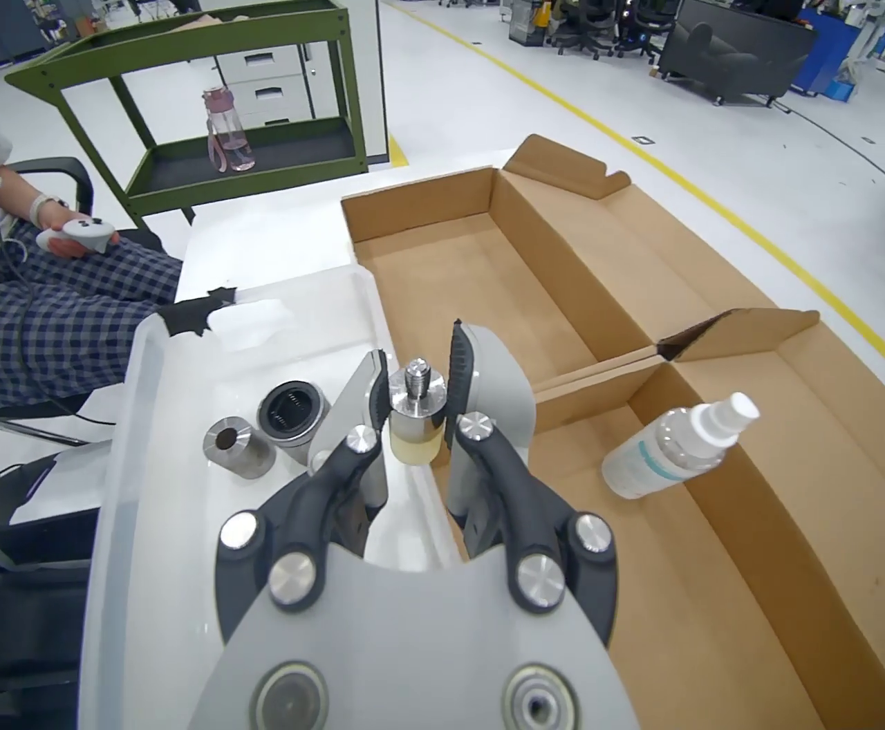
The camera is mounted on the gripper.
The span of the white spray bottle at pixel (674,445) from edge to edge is 4.1 cm.
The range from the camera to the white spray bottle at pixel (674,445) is 18.6 cm.
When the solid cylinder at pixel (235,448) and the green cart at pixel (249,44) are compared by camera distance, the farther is the green cart.
